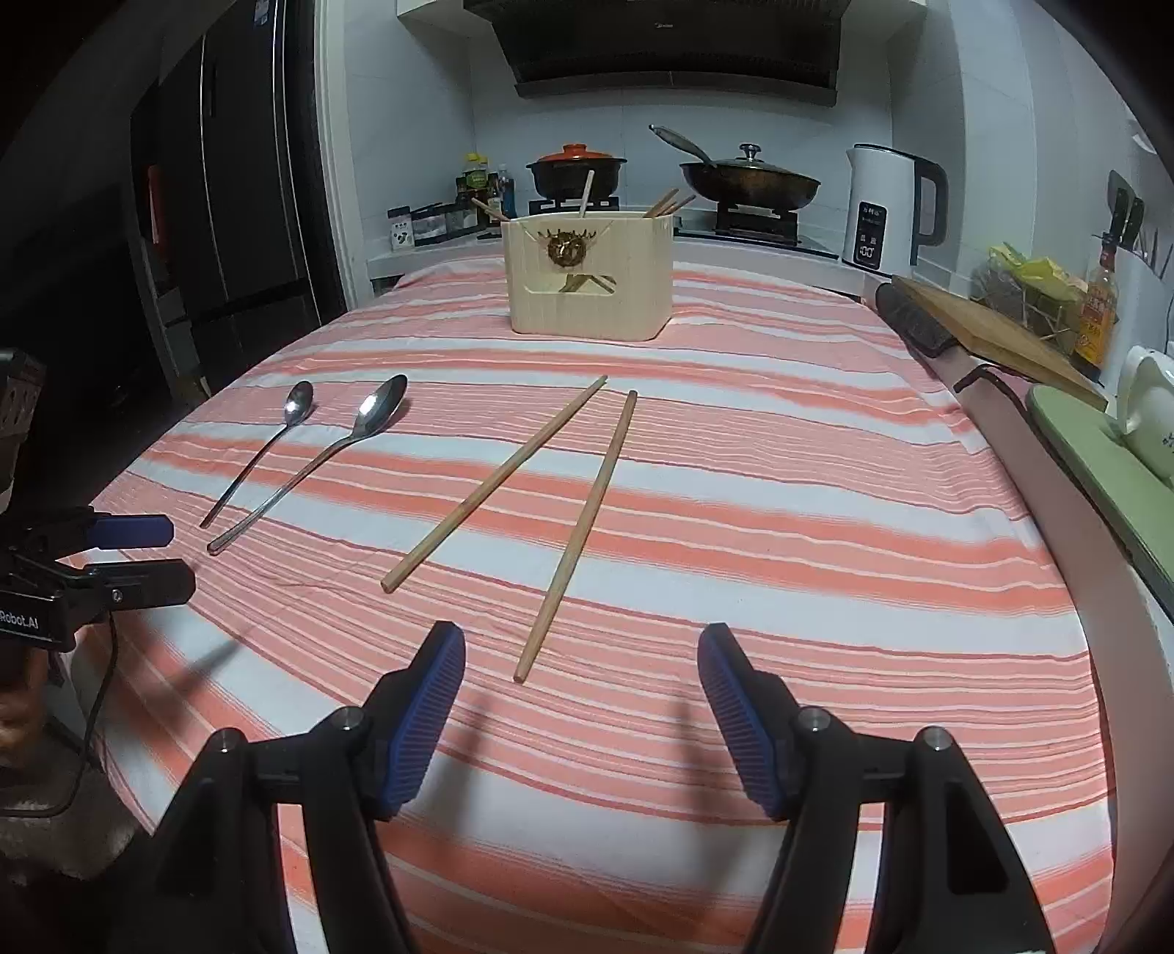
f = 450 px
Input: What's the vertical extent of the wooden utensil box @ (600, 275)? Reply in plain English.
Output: I'd say 118 mm.
